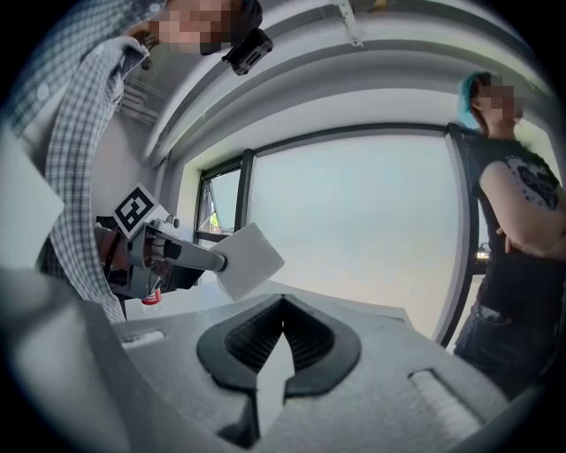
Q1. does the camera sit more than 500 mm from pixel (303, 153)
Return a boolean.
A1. true

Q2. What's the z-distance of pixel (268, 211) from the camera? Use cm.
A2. ~115.8 cm

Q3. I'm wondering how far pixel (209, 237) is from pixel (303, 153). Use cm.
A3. ~134.8 cm

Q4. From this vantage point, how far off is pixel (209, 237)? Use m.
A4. ~1.450 m

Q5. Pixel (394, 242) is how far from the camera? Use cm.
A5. ~68.3 cm

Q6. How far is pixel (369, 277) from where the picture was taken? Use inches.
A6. ~29.3 in

